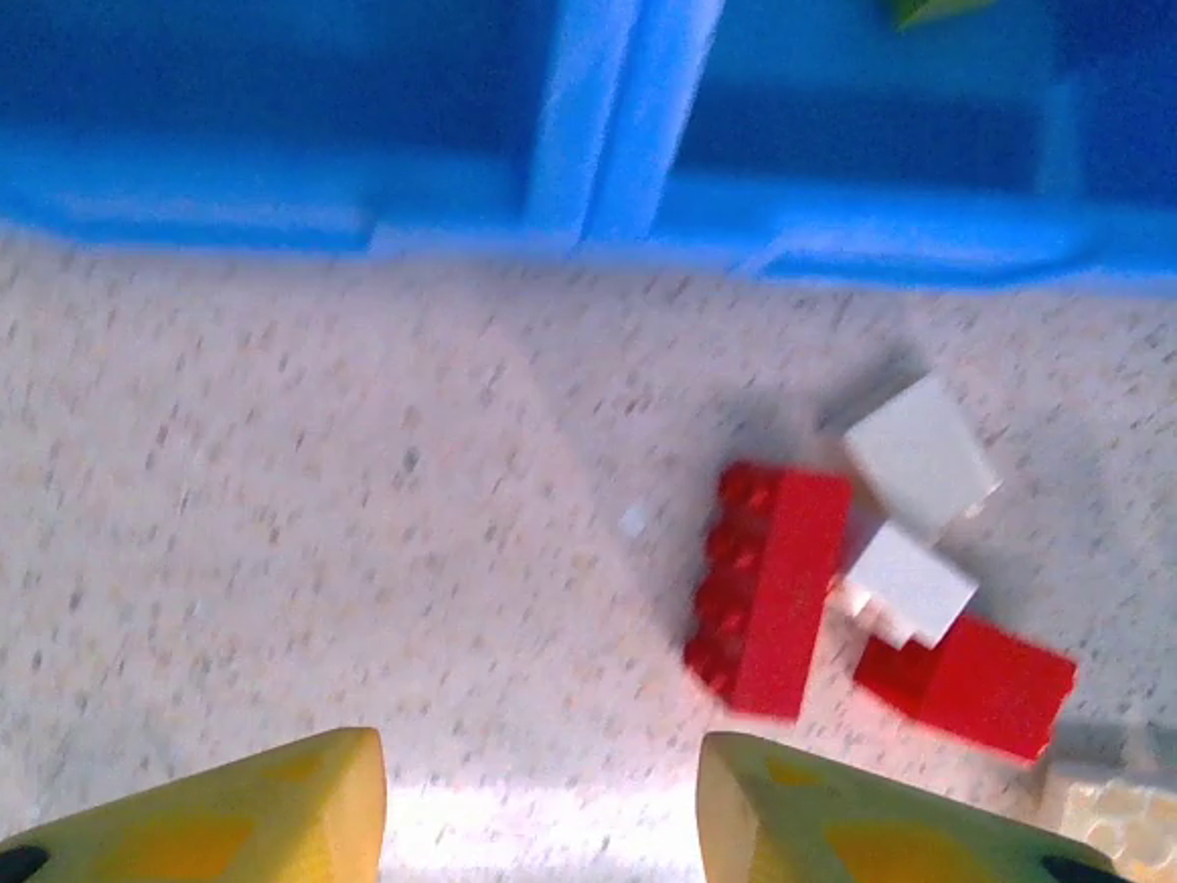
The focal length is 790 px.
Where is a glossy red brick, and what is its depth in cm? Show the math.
Position in the image: (989, 687)
Opposite edges: (943, 729), (987, 624)
Span in pixels = sqrt((987 - 943)^2 + (729 - 624)^2) = 114 px
Actual span ≈ 2.9 cm
Depth = focal length * actual span / span in pixels = 790 * 2.9 / 114 = 20.1 cm
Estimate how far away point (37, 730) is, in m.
0.207
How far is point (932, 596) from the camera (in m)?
0.199
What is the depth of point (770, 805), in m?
0.071
